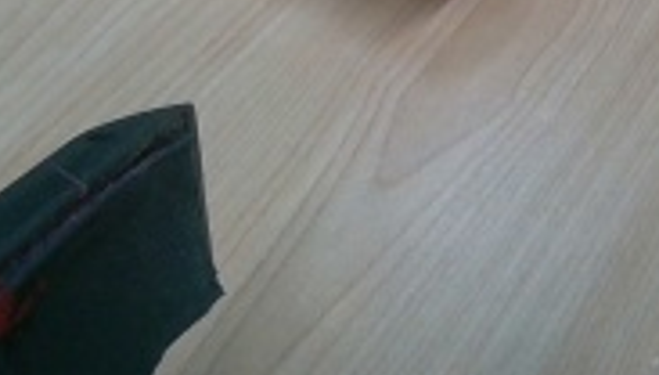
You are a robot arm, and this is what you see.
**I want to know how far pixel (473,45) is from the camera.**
~17.9 centimeters

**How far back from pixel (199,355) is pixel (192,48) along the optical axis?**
~5.0 centimeters

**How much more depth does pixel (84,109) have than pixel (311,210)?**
~3.5 centimeters

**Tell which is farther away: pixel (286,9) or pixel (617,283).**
pixel (286,9)

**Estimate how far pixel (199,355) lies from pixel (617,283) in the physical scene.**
~7.6 centimeters

